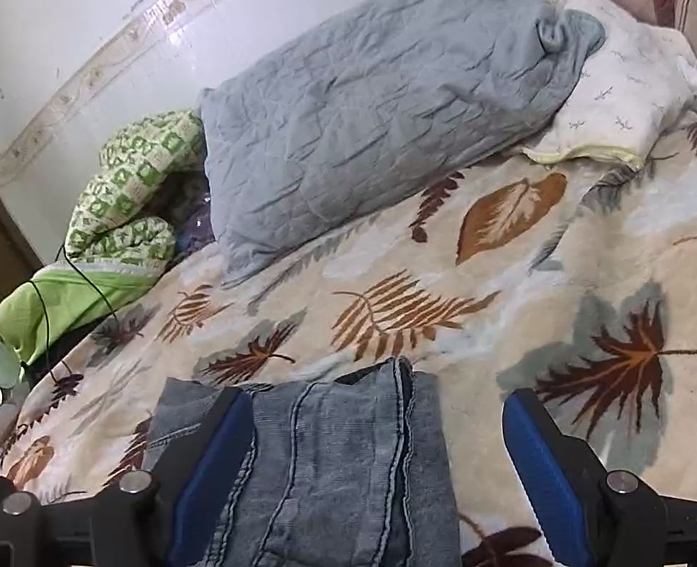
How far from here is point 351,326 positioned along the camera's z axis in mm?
435

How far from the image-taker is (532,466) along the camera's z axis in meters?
0.09

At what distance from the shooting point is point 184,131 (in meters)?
0.79

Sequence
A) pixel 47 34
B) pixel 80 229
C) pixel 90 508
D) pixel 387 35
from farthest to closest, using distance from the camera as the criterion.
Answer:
1. pixel 47 34
2. pixel 80 229
3. pixel 387 35
4. pixel 90 508

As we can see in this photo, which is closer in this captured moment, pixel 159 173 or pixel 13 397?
pixel 159 173

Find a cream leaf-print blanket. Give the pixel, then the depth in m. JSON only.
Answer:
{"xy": [618, 271], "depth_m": 0.303}

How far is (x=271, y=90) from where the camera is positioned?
687mm

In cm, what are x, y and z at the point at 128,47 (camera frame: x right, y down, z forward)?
(-58.9, -61.4, 94.0)

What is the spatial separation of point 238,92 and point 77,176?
0.77 meters

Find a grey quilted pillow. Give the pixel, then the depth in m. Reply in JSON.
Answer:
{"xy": [381, 106], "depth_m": 0.561}

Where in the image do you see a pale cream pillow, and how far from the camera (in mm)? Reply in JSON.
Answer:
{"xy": [625, 91], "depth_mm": 401}

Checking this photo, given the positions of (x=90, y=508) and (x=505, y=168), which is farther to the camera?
(x=505, y=168)

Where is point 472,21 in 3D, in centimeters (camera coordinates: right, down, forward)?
(16.9, -36.7, 52.3)

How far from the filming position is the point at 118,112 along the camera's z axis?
1.04 metres

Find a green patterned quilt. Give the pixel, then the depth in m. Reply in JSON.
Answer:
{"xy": [129, 199], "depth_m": 0.776}

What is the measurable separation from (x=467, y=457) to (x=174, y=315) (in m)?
0.55

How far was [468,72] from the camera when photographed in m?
0.51

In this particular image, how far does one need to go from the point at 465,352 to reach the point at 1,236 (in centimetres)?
144.0

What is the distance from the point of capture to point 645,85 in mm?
394

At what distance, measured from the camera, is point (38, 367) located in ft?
2.32

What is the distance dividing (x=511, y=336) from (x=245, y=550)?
0.707 feet
